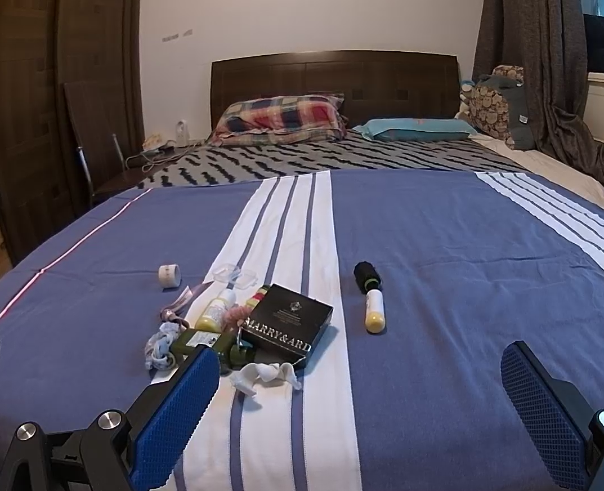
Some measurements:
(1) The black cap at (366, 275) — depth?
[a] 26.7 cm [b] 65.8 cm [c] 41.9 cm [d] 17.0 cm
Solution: c
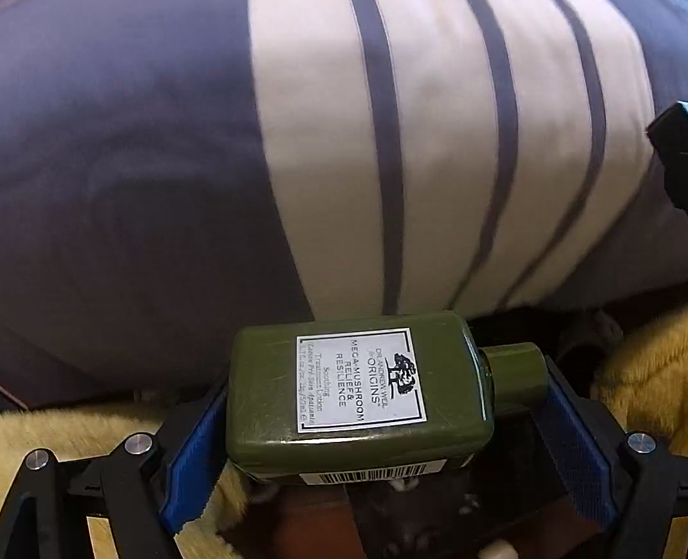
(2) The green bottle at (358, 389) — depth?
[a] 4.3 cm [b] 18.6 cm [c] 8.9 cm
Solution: c
